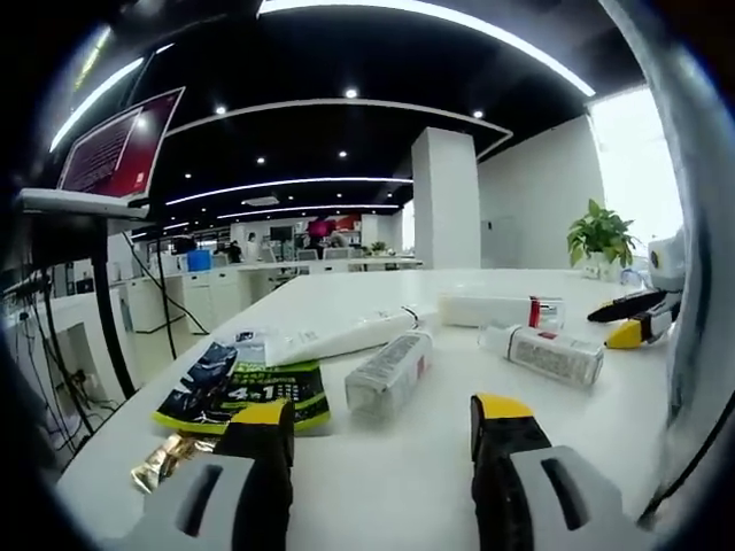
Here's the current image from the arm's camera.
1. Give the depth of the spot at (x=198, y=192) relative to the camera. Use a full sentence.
The scene depth at the spot at (x=198, y=192) is 3740 millimetres.
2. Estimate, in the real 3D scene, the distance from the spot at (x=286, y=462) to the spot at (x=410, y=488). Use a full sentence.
Between the spot at (x=286, y=462) and the spot at (x=410, y=488), the distance is 52 millimetres.
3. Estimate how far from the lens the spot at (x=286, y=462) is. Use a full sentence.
The spot at (x=286, y=462) appears at a camera distance of 76 millimetres.
